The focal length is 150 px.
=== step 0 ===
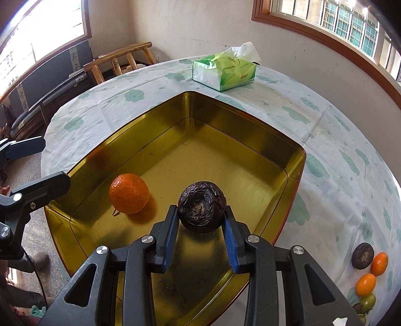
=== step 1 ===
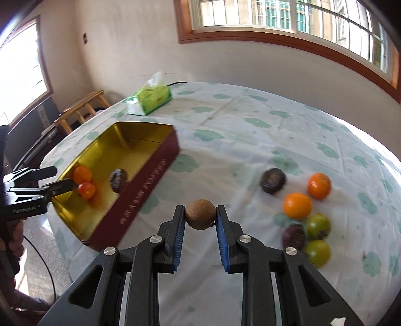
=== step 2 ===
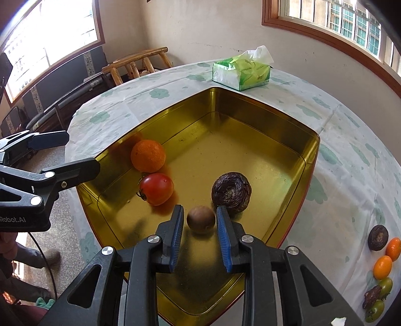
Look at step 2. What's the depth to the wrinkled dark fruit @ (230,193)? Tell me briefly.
Roughly 13.3 cm.
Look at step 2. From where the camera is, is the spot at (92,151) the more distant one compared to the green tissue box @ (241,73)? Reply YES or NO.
NO
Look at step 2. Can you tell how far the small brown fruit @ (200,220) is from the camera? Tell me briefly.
Maybe 10.8 cm.
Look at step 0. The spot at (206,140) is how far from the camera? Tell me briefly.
Looks like 20.2 cm.
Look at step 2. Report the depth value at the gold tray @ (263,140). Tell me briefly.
Roughly 20.4 cm from the viewpoint.
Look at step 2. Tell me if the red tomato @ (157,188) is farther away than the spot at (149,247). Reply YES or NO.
YES
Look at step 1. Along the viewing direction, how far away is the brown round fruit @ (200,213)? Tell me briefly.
Maybe 10.6 cm.
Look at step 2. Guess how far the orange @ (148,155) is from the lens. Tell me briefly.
15.2 cm, roughly.
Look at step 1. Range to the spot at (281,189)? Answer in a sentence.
The camera is 18.8 cm from the spot at (281,189).
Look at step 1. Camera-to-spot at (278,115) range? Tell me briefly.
36.1 cm or so.
